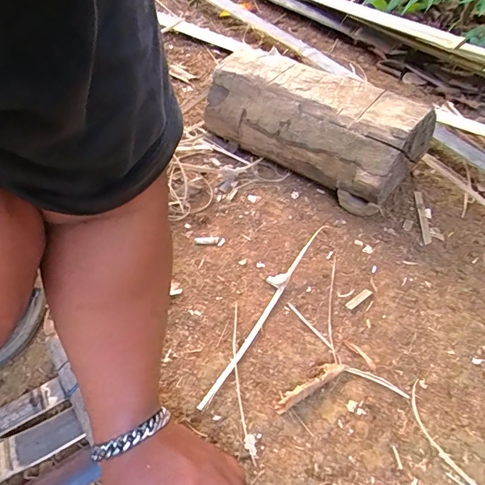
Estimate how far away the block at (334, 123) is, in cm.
56.0
